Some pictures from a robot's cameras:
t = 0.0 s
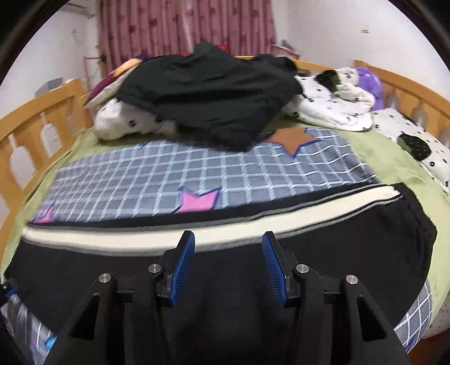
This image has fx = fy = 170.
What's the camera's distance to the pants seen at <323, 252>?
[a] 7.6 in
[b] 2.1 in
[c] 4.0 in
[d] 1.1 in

a

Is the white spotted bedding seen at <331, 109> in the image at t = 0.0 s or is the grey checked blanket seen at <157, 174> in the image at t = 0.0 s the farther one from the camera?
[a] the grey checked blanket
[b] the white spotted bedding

b

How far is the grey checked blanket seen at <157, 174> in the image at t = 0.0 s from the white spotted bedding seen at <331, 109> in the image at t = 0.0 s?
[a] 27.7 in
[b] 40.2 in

a

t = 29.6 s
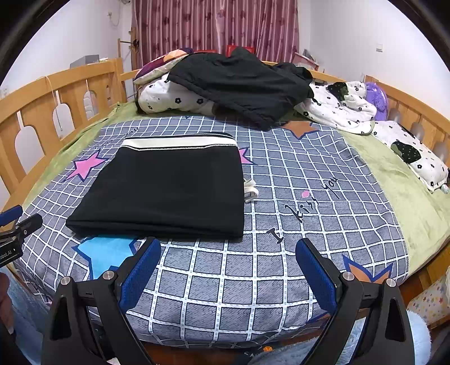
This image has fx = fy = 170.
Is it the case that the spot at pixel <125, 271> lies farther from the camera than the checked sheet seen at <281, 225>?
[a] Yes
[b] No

b

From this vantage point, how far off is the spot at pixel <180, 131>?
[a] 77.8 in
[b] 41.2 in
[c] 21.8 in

c

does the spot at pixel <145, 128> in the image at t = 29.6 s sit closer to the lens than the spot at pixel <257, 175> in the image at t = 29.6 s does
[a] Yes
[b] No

b

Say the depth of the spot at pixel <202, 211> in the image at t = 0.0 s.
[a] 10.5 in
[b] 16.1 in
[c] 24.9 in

a

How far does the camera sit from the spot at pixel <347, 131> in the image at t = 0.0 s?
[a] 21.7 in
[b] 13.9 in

a

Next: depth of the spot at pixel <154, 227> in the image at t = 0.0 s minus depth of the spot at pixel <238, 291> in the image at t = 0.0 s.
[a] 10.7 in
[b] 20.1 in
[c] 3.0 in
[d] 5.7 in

c

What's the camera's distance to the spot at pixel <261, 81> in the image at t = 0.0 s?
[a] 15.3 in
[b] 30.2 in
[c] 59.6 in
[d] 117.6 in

a

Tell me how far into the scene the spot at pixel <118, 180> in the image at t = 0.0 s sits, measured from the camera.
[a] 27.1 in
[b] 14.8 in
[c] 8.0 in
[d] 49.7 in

b

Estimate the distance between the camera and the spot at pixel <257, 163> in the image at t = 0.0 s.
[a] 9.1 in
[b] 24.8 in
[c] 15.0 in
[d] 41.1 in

c

